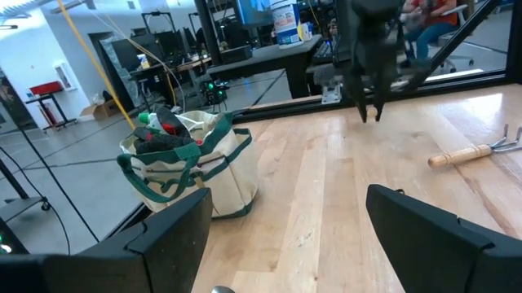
gripper to the round wooden handle at pixel [461, 155]: go left or go right?
A. right B. left
=> A. right
Give the horizontal offset in the image from the fingertips to the bag at pixel [214, 165].
A. 2.8 in to the left B. 2.8 in to the right
=> A. 2.8 in to the left
In gripper-forward terms, how far away is the bag at pixel [214, 165] from the tips?
A. 8.1 in B. 3.7 in
=> A. 8.1 in
Estimate the camera's range to the round wooden handle at pixel [461, 155].
A. 14.9 in B. 7.6 in
=> A. 14.9 in
